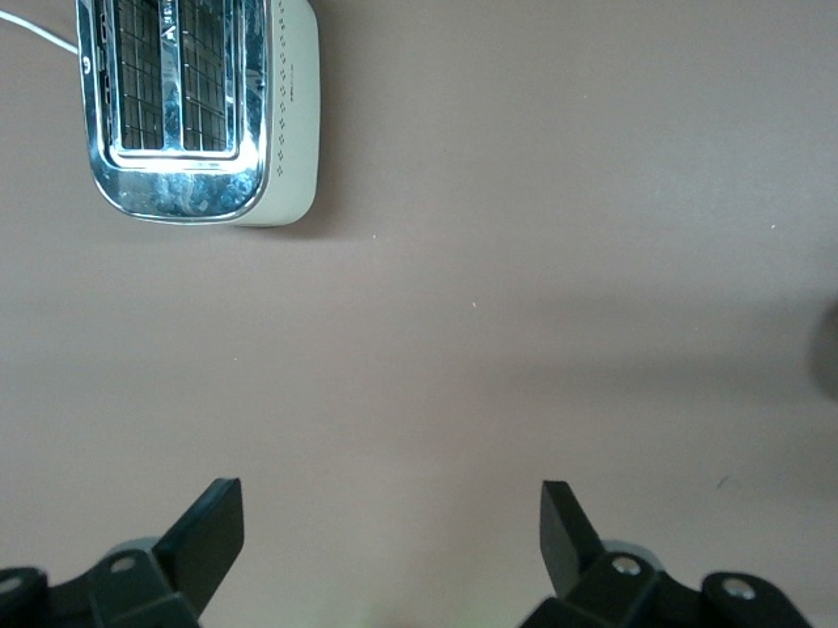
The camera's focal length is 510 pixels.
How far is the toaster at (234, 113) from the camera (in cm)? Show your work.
True size ≈ 20.9 cm
Endpoints: (84, 113), (320, 113)
Apparent size = 320 - 84 = 236 px
Depth = focal length * true size / apparent size = 510 * 20.9 / 236 = 45.2 cm
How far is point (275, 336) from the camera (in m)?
0.61
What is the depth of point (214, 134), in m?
0.46
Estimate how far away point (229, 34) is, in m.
0.41
